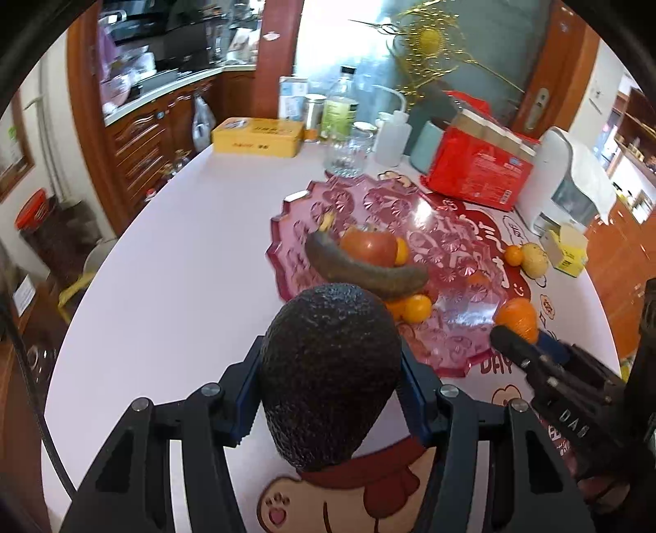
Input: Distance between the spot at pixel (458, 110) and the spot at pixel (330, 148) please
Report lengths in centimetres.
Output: 26.4 centimetres
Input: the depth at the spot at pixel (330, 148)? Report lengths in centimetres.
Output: Approximately 42.9 centimetres.
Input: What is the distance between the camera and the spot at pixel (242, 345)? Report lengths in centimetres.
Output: Maybe 23.4 centimetres.
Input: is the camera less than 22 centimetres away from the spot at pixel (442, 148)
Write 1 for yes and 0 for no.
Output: 0
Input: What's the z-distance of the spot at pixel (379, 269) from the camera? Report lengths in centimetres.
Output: 22.8 centimetres from the camera.
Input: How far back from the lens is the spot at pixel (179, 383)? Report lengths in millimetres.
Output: 197 millimetres from the camera.
